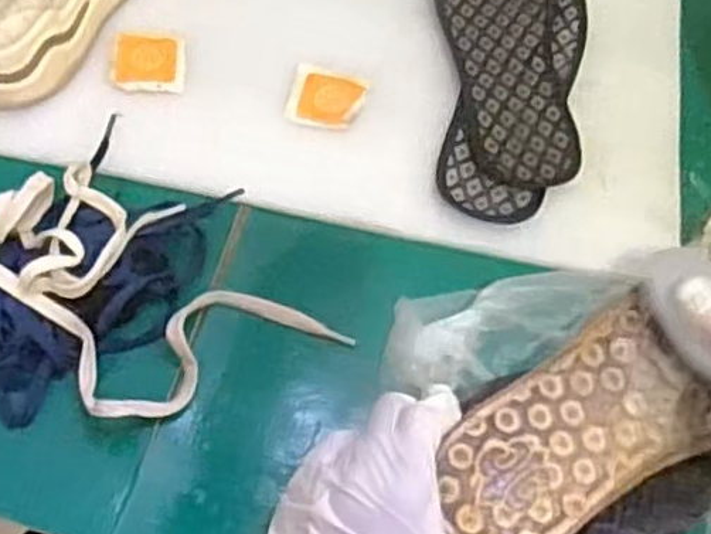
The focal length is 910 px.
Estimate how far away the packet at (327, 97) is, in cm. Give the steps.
Edge pixels: (290, 90), (362, 108)
Physical span: about 4.7 cm
Apparent span = sqrt((362 - 290)^2 + (108 - 90)^2) = 74 px
Distance = focal length * physical span / apparent span = 910 * 4.7 / 74 = 57.8 cm
